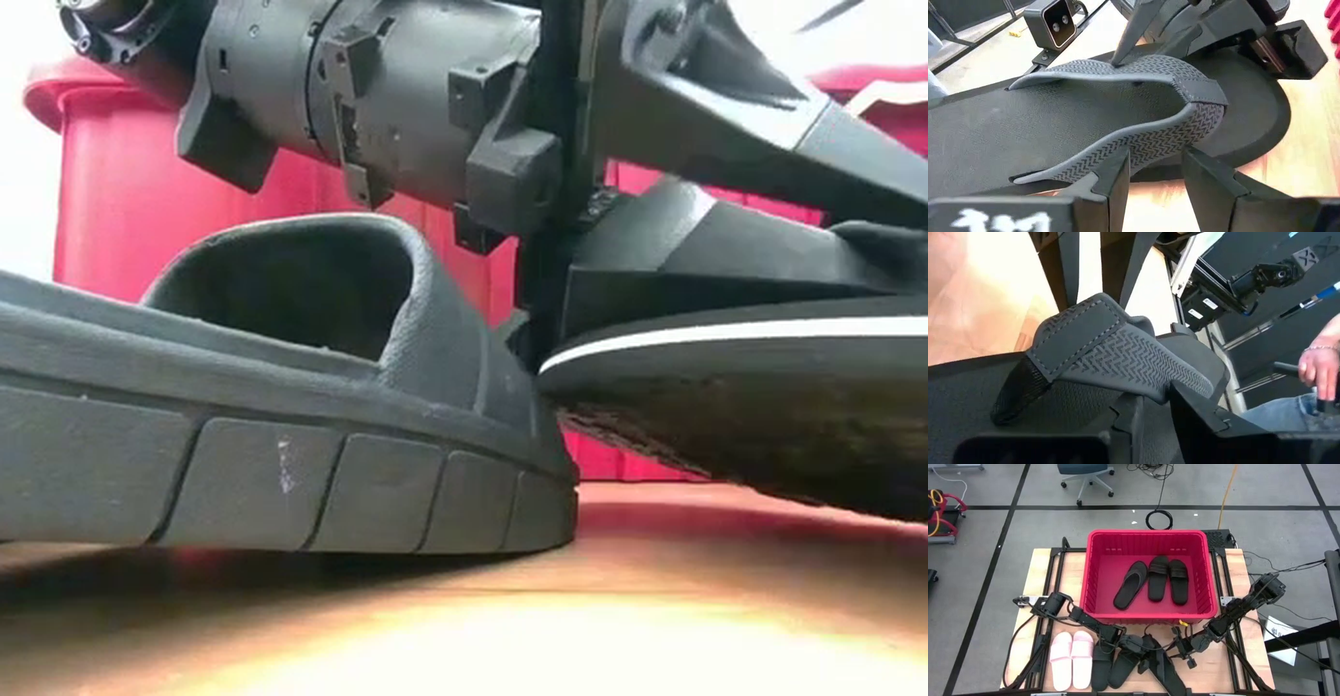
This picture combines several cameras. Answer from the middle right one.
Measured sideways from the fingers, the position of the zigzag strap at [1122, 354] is 1.5 cm left.
